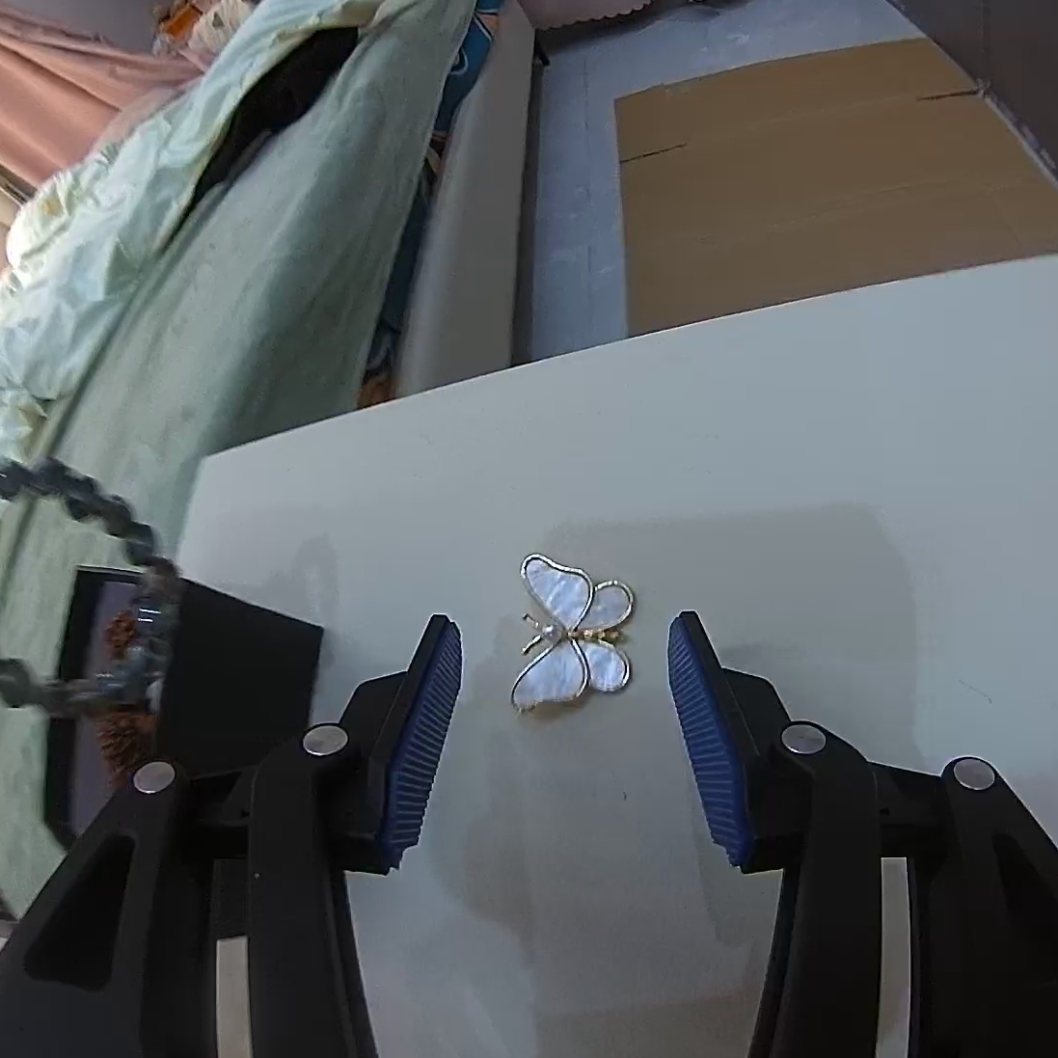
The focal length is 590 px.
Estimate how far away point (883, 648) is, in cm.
11.9
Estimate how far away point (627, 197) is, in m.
0.896
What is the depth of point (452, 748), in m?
0.156
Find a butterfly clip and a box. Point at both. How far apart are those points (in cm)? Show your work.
Butterfly clip: pixel (583, 620), depth ≈ 15.2 cm
Box: pixel (825, 172), depth ≈ 74.2 cm
Offset in the image plane ≈ 63.6 cm
Depth offset = 74.2 - 15.2 = 59.0 cm
Distance = sqrt(offset in the image plane^2 + depth offset^2) = sqrt(63.6^2 + 59.0^2) = 86.8 cm
